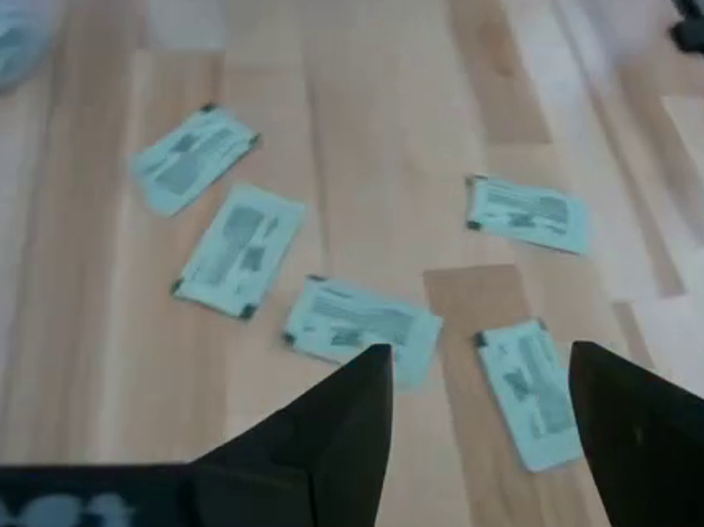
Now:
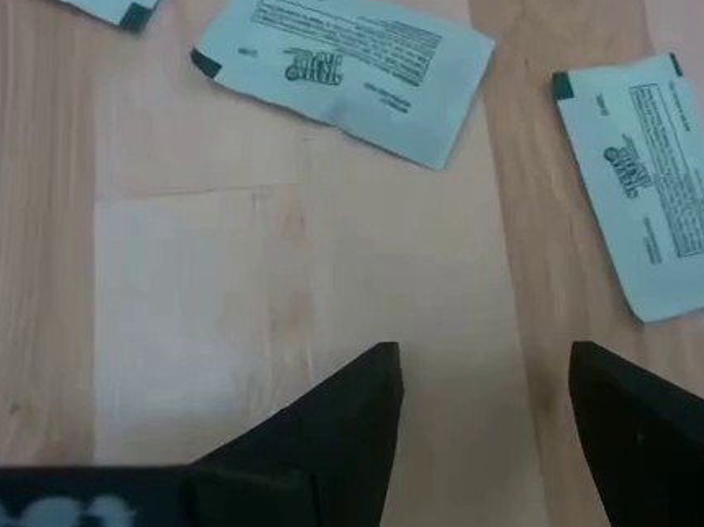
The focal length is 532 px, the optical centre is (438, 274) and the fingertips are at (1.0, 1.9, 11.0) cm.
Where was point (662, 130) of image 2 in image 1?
[535, 362]
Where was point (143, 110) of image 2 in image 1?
[251, 361]
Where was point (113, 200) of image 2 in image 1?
[237, 411]
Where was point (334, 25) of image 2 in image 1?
[356, 313]
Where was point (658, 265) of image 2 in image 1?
[538, 439]
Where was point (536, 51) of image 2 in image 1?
[465, 322]
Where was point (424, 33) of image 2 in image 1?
[405, 315]
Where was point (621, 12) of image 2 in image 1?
[510, 296]
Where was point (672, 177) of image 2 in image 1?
[542, 388]
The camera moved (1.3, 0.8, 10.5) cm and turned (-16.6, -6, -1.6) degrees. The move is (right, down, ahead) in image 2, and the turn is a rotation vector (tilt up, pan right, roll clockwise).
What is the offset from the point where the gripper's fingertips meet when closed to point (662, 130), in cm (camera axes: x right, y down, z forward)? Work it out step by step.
In image 1: (535, 362)
Lens distortion: small
Corrected for the turn = (535, 362) rotated by (16.6, 6, 1.6) degrees = (593, 210)
Disparity in y = 210 - 130 = 80 px
Pixels from centre = 210 - 274 = -64 px
Depth = (focal length * move down - pixels from centre * move ahead) / disparity = (532 * 0.8 - (-64) * 10.5) / 80 = (425.6 - (-672)) / 80 = 1097.6 / 80 = 13.7 cm
Right of the camera = (x - centre x) * depth / focal length = (662 - 438) * 13.7 / 532 = 5.8 cm
Down from the camera = (y - centre y) * depth / focal length = (130 - 274) * 13.7 / 532 = -3.7 cm
Offset = (right, down, depth) - fingertips = (5.8, -3.7, 13.7) - (1.0, 1.9, 11.0) = (4.8, -5.6, 2.7) cm
Between the fingers? no
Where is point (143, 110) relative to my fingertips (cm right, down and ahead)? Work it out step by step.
In image 1: (251, 361)
Lens distortion: small
Corrected for the turn = (251, 361) rotated by (16.6, 6, 1.6) degrees = (312, 201)
Disparity in x = 312 - 143 = 169 px
Pixels from centre = 312 - 438 = -126 px
Depth = (focal length * move right - pixels from centre * move ahead) / disparity = (532 * 1.3 - (-126) * 10.5) / 169 = (691.6 - (-1323)) / 169 = 2014.6 / 169 = 11.9 cm
Right of the camera = (x - centre x) * depth / focal length = (143 - 438) * 11.9 / 532 = -6.6 cm
Down from the camera = (y - centre y) * depth / focal length = (110 - 274) * 11.9 / 532 = -3.7 cm
Offset = (right, down, depth) - fingertips = (-6.6, -3.7, 11.9) - (1.0, 1.9, 11.0) = (-7.6, -5.6, 0.9) cm
Between the fingers? no
